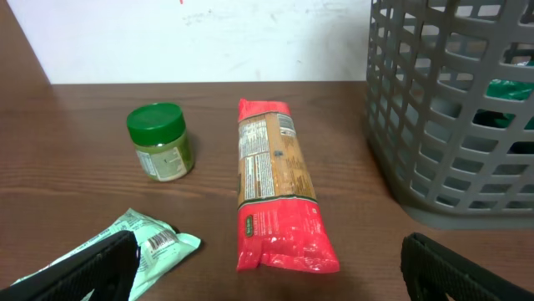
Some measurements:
State which side of the image the green-lidded jar should be moved toward to align with the gripper. Return JSON.
Answer: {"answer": "right"}
in the photo, does the pale green pouch have to go down or up to get to the green-lidded jar? Return JSON.
Answer: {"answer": "up"}
Horizontally speaking, does the pale green pouch need to move left or right to be in the middle of the image? Return JSON.
Answer: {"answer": "right"}
